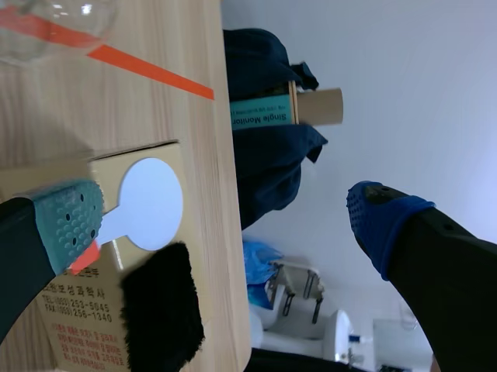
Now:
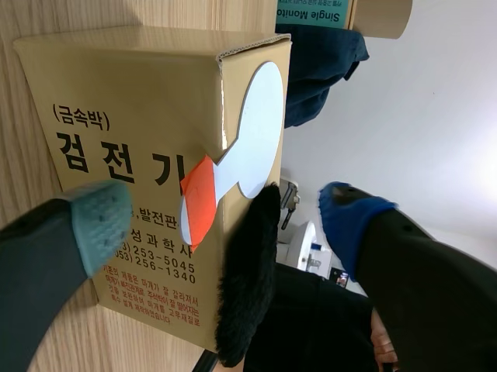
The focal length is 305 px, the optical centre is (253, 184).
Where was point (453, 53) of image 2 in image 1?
[415, 123]
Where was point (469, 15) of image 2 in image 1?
[413, 93]
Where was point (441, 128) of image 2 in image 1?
[435, 189]
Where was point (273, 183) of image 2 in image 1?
[180, 241]
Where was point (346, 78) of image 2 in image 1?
[313, 161]
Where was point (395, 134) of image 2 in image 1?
hidden
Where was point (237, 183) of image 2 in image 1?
[125, 236]
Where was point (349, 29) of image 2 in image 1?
[296, 123]
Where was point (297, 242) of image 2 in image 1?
[330, 335]
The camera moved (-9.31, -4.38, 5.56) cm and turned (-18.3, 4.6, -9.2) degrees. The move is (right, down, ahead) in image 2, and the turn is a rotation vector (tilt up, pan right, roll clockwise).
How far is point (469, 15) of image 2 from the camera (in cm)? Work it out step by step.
Same point in image 1: (413, 93)
Lens distortion: small
Without the rotation = (413, 93) rotated by (18.3, -4.6, 9.2) degrees = (425, 9)
Disparity in x = 425 − 469 = -44 px
Pixels from centre = 425 − 253 = 172 px
Depth = (focal length × move right − pixels from centre × move ahead) ÷ disparity = (305 × (-9.31) − 172 × 5.56) ÷ (-44) = (-2839.55 − 956.32) ÷ (-44) = -3795.87 ÷ (-44) = 86.3 cm
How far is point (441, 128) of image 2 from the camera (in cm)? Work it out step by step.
Same point in image 1: (435, 189)
Lens distortion: small
Without the rotation = (435, 189) rotated by (18.3, -4.6, 9.2) degrees = (413, 119)
Disparity in x = 413 − 441 = -28 px
Pixels from centre = 413 − 253 = 160 px
Depth = (focal length × move right − pixels from centre × move ahead) ÷ disparity = (305 × (-9.31) − 160 × 5.56) ÷ (-28) = (-2839.55 − 889.6) ÷ (-28) = -3729.15 ÷ (-28) = 133.2 cm
